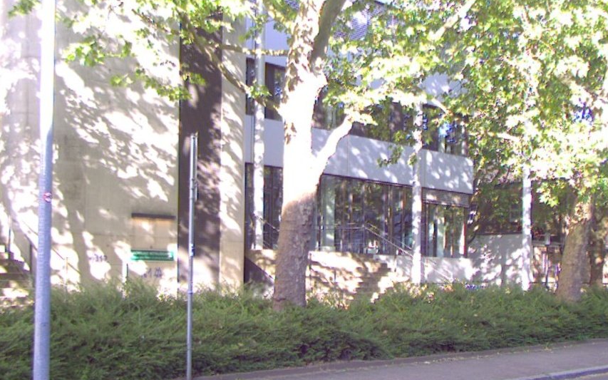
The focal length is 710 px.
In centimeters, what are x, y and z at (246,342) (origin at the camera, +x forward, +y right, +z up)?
(1016, -84, -214)

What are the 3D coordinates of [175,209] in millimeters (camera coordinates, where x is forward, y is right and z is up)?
(18493, -3356, -491)

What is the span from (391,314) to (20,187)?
925 centimetres

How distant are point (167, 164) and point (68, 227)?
312 cm

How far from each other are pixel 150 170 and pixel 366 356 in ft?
28.8

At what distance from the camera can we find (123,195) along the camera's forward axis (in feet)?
57.7

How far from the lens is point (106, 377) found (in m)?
8.55

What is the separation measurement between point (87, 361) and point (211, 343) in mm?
1783

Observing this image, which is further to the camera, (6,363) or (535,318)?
(535,318)

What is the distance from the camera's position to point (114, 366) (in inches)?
345

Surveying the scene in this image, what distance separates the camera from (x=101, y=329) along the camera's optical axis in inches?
365

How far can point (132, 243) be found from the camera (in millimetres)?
17566

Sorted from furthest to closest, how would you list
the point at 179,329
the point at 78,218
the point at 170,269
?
1. the point at 170,269
2. the point at 78,218
3. the point at 179,329

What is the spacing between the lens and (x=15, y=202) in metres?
16.5

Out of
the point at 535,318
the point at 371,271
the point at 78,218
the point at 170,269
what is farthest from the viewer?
the point at 371,271

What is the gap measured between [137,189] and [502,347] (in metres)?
9.52

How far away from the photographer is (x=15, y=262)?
16.3 meters

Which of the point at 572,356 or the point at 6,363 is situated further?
the point at 572,356

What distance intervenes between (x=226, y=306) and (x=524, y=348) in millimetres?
6761

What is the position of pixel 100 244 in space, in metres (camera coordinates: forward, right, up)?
(17.05, -4.94, -1.28)

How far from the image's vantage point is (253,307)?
37.8 ft

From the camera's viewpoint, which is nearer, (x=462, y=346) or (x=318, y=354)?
(x=318, y=354)

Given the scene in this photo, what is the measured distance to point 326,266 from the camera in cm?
2154
